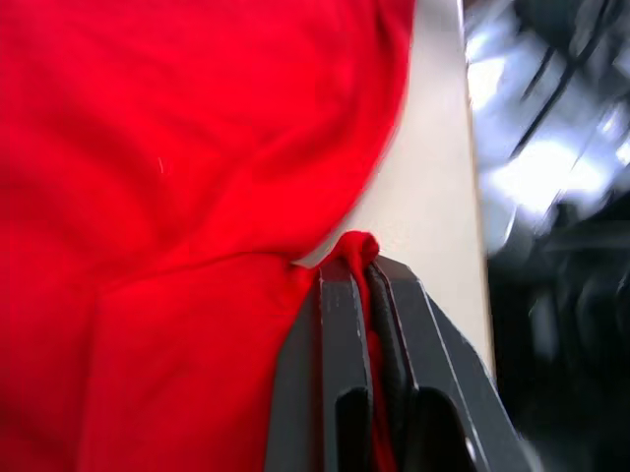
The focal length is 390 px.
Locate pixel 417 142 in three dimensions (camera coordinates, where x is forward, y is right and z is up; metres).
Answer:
(0.191, 0.051, 0.046)

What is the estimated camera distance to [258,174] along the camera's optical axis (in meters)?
0.130

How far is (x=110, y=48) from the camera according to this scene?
0.468 ft

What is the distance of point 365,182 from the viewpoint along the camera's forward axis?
152 mm

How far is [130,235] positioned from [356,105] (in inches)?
4.20

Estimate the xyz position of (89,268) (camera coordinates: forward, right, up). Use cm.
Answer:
(10.1, -5.9, -0.9)

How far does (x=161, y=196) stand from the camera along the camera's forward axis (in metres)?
0.116

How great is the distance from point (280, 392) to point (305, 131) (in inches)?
4.29

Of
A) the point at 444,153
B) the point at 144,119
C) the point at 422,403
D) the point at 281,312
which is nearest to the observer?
the point at 422,403

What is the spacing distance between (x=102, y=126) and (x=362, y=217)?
9.7 cm

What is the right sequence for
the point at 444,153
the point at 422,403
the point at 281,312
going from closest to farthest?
the point at 422,403, the point at 281,312, the point at 444,153

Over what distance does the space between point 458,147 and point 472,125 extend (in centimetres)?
2.8

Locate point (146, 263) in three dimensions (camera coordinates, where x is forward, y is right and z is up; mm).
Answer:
(104, -46, -7)

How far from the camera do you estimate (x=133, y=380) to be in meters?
0.083

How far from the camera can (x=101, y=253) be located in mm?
104

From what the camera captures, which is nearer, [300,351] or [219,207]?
[300,351]

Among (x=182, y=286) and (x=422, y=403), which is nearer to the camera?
(x=422, y=403)

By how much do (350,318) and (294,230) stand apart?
5.6 cm

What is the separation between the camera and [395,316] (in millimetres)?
67

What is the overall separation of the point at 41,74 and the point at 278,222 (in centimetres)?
9.6

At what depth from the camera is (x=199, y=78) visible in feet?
0.484

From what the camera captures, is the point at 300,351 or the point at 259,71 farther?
the point at 259,71

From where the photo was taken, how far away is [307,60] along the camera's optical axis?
168mm
